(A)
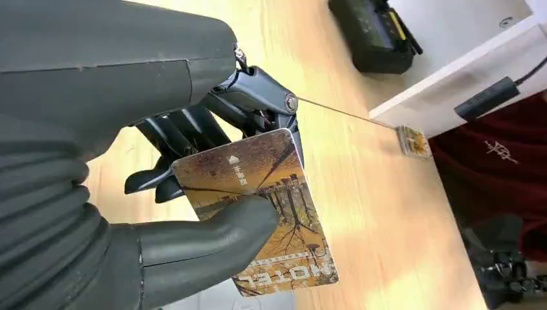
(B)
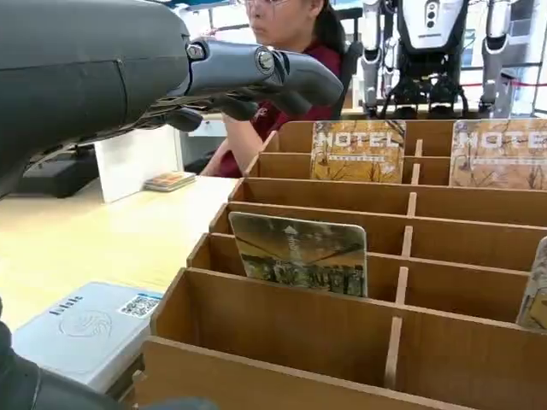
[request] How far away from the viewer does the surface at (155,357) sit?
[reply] 14.5 cm
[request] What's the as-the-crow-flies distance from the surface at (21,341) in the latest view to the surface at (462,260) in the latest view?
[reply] 24.3 cm
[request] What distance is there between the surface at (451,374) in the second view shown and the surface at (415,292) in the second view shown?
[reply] 3.4 cm
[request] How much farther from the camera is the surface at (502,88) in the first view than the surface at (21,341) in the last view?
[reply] 8.8 cm
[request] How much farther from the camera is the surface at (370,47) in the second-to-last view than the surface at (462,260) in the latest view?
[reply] 21.9 cm
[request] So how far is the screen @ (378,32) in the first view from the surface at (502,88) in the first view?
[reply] 18.5 cm
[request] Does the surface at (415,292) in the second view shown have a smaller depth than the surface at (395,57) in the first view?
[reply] yep
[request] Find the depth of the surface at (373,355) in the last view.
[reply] 15.2 cm
